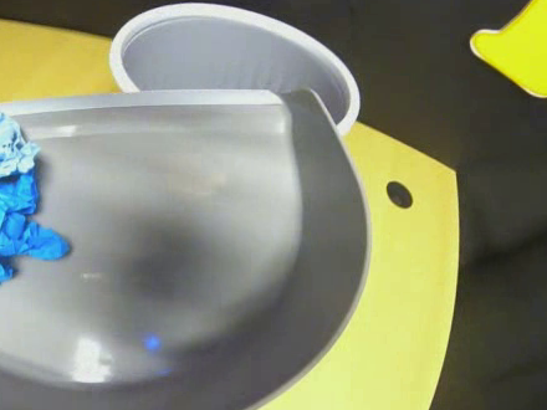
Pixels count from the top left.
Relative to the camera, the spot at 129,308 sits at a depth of 12.8 cm.
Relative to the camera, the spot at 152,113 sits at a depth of 15.5 cm.
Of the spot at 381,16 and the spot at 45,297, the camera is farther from the spot at 381,16.
